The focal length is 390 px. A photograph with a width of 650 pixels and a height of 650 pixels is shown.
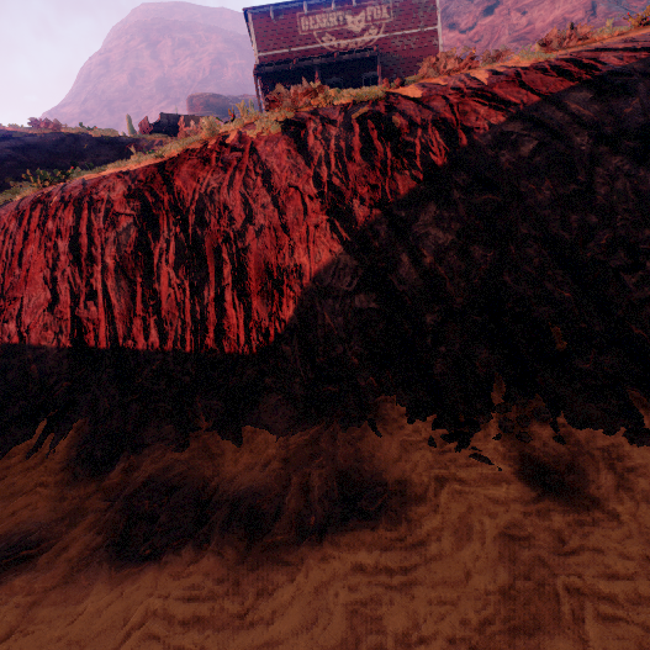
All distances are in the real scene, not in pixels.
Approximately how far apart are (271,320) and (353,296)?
133cm

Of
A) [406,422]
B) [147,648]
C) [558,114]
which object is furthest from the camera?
[558,114]

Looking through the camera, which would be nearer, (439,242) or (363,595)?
(363,595)

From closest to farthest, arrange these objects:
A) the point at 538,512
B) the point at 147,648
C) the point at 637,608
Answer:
the point at 637,608 → the point at 147,648 → the point at 538,512

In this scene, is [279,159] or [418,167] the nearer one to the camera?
[418,167]

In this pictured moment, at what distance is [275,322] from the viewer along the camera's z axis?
617 cm

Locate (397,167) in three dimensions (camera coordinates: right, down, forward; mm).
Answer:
(1181, -2579, 6459)

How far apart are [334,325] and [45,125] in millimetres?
16916

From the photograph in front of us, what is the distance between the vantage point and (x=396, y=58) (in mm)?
21466

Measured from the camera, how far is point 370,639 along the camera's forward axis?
2.62m

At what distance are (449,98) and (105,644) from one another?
28.3 ft

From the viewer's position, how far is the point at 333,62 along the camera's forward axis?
64.2 feet

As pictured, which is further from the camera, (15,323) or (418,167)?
(15,323)

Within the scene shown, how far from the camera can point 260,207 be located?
21.4ft

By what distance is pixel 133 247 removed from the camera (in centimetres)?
680

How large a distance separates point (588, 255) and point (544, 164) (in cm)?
161

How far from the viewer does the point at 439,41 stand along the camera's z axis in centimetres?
2138

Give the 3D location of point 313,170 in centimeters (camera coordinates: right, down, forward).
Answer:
(-19, -262, 669)

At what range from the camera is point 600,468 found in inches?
149

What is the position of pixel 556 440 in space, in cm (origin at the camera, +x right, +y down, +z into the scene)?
(239, 119, 412)

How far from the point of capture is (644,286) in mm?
5077

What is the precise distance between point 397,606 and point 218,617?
1.34 metres

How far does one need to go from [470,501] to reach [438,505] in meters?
0.29
